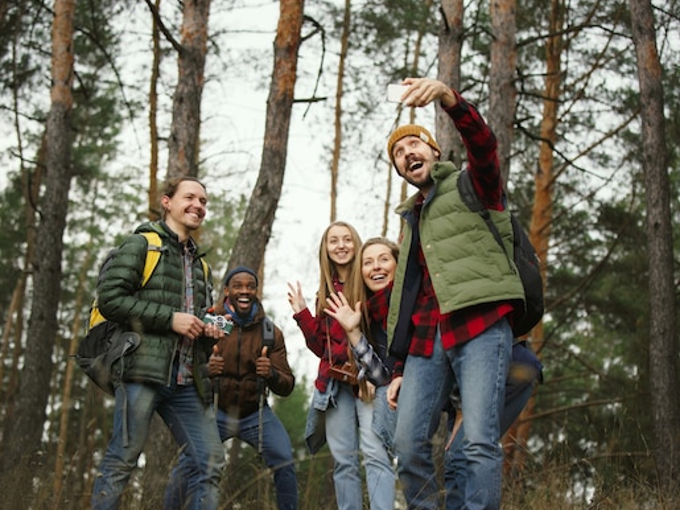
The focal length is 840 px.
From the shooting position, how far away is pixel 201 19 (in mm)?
8660

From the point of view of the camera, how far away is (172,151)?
8336mm

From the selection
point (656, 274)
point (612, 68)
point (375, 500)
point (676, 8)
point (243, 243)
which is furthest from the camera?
point (612, 68)

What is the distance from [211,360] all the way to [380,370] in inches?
51.4

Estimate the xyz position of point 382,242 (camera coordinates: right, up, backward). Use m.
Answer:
(0.24, 0.07, -4.85)

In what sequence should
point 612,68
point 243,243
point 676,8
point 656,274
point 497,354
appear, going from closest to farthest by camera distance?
point 497,354
point 243,243
point 656,274
point 676,8
point 612,68

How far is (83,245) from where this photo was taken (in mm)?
22254

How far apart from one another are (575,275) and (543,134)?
9.13ft

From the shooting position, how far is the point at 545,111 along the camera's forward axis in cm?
1410

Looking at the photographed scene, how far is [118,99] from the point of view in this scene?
57.2 feet

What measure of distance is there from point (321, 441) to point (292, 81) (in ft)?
13.5

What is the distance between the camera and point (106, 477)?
4.06 meters

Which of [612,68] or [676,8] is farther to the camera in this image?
[612,68]

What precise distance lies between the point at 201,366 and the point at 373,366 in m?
0.92

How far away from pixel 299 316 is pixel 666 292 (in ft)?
17.6

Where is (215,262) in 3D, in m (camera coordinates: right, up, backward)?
(-3.40, -0.20, -23.07)

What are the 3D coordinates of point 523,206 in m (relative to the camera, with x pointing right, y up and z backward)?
(3.28, 0.86, -15.12)

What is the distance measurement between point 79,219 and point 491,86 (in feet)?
53.1

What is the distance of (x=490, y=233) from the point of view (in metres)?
3.54

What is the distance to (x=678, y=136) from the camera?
1315 centimetres

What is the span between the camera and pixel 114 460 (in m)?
4.09

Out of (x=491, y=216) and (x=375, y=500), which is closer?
(x=491, y=216)

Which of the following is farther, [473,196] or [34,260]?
[34,260]
